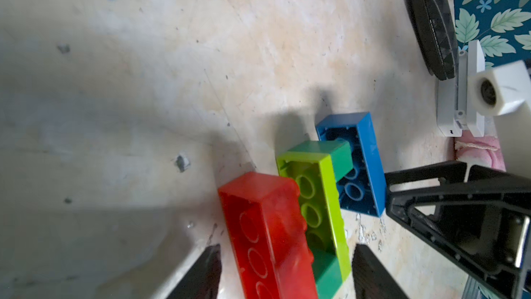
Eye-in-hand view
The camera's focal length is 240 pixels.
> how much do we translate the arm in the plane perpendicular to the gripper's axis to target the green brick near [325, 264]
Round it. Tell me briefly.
About 2 centimetres to the right and 3 centimetres down.
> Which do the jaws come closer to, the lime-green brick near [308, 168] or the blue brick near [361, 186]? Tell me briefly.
Looks like the lime-green brick.
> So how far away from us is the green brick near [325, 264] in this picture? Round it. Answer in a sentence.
The depth is 12 centimetres.
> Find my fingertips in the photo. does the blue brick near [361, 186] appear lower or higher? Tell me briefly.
The blue brick near [361, 186] is higher in the photo.
